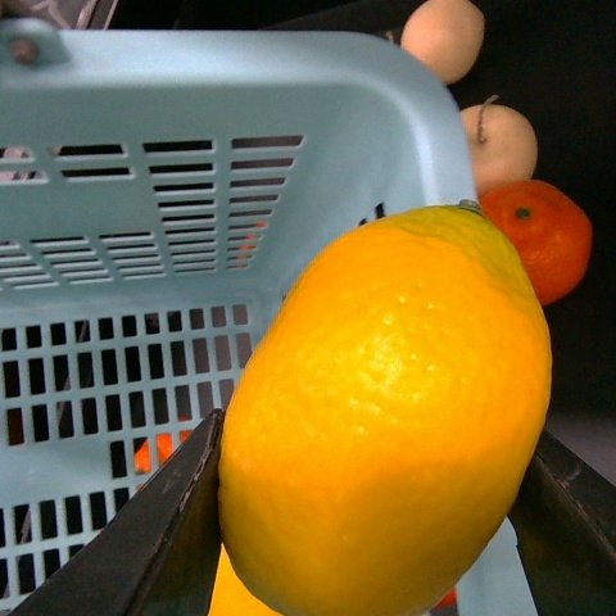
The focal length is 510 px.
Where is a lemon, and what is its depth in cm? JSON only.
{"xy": [389, 411], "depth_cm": 7.0}
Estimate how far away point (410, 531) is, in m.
0.071
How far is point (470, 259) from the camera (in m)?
0.079
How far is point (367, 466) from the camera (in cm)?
7.0
